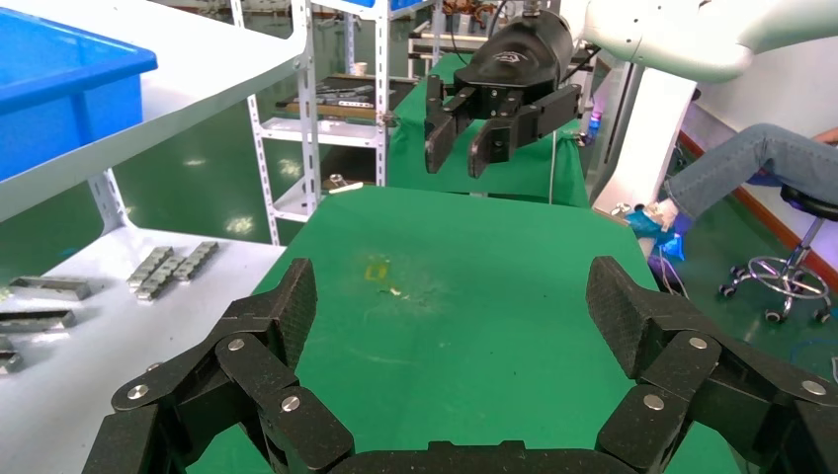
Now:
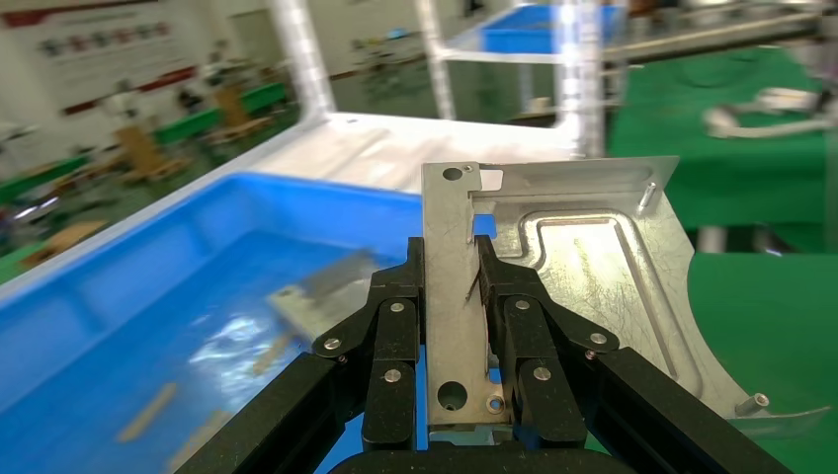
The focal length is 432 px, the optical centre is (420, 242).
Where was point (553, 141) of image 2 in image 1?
[277, 48]
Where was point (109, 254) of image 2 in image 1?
out of view
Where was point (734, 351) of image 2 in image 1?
[406, 255]
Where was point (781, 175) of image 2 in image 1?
[518, 150]
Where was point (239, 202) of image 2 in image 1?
out of view
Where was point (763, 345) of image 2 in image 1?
[429, 251]
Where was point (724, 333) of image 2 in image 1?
[406, 242]
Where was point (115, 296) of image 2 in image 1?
out of view
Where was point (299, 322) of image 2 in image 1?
out of view
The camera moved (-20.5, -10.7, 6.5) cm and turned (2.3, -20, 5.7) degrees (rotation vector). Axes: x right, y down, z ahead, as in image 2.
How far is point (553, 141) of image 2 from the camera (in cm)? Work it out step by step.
Same point in image 1: (277, 48)
Lens distortion: small
Without the rotation = (277, 48) rotated by (-2.3, 20, -5.7) degrees = (417, 86)
Shift in x = 417 - 553 = -136 px
Pixels from centre = 417 - 420 = -3 px
Depth = (focal length * move right - pixels from centre * move ahead) / shift = (432 * (-20.5) - (-3) * 6.5) / (-136) = (-8856 - (-19.5)) / (-136) = -8836.5 / (-136) = 65.0 cm
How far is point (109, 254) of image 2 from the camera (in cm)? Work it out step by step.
Same point in image 1: out of view, so can't triangulate
Estimated depth: about 38.2 cm
